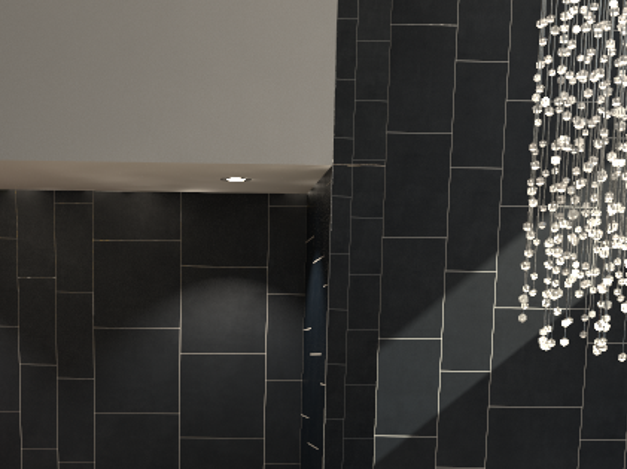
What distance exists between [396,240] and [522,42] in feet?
4.06

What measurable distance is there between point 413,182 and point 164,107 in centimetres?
145

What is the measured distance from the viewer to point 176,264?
8.84 meters

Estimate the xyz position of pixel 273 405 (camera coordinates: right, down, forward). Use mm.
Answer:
(-259, 1115, 8832)

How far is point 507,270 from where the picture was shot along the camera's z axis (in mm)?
7755

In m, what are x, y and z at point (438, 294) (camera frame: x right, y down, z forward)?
(0.72, 0.34, 7.70)

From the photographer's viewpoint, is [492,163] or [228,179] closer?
[492,163]

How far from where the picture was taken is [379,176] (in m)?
7.72

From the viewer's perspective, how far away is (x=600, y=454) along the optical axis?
7729 millimetres

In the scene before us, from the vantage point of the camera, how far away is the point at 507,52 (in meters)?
7.85

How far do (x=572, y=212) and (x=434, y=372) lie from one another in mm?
1527

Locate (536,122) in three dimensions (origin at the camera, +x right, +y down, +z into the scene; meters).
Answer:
(1.06, -0.49, 6.71)

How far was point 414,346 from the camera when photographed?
7.66 m

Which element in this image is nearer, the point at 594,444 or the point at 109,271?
the point at 594,444

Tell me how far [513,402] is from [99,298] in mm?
2857

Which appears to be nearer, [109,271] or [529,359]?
[529,359]

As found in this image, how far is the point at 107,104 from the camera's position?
7587 mm

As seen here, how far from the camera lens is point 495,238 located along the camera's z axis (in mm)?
7764

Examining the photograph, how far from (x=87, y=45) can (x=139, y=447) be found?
2619 mm

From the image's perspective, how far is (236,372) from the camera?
8823mm

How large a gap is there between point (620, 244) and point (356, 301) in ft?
5.21
